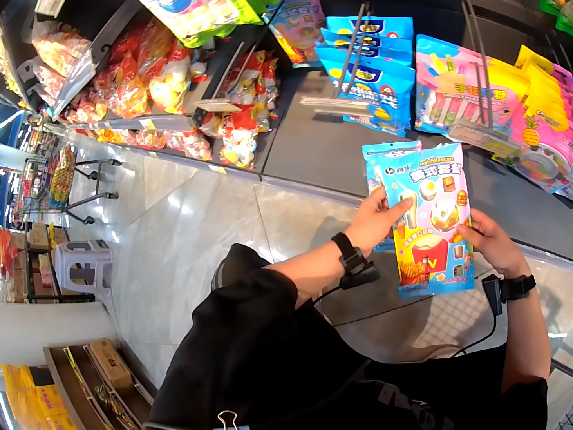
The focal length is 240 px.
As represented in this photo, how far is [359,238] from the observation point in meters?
0.360

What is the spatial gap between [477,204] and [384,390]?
50.4 centimetres

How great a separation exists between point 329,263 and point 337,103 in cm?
22.8

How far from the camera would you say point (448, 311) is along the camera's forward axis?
0.580 metres

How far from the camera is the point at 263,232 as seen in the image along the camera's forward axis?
2.990 feet

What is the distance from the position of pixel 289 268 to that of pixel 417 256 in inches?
8.93

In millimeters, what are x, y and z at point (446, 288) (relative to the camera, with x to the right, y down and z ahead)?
(297, 139, 361)

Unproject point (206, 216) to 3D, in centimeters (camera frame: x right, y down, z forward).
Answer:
(-37.1, 0.6, 107.0)

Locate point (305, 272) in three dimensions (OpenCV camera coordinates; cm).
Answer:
(2.7, 8.5, 34.5)

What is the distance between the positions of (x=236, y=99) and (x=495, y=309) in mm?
826

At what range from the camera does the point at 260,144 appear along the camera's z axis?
737mm

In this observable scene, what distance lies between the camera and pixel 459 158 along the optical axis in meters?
0.323

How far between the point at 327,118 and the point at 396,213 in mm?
400

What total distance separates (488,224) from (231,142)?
689mm

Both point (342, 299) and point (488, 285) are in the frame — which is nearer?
point (488, 285)

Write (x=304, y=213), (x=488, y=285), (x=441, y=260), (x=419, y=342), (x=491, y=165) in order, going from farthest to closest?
(x=304, y=213) → (x=419, y=342) → (x=491, y=165) → (x=441, y=260) → (x=488, y=285)

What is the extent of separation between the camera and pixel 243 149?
705 mm

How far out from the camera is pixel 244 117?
2.141ft

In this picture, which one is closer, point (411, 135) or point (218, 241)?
point (411, 135)

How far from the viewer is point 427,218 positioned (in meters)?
0.357

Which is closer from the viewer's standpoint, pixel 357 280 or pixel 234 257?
pixel 357 280

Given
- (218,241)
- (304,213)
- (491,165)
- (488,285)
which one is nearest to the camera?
(488,285)

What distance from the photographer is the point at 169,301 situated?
1.175m
